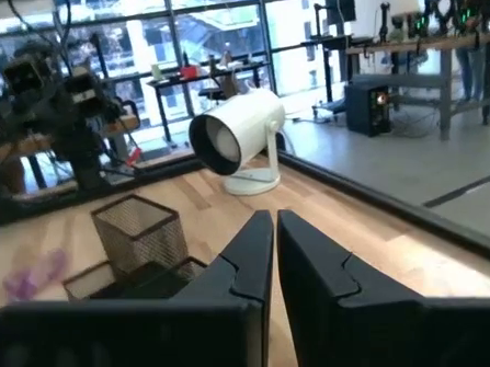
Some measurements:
I'm teleoperating. How do I nudge the gripper in its own frame to get to the organizer near (x=139, y=245)?
[a] 110mm right; 128mm up; 188mm forward [b] 110mm right; 128mm down; 188mm forward [c] 110mm left; 128mm up; 188mm forward [d] 110mm left; 128mm down; 188mm forward
-> d
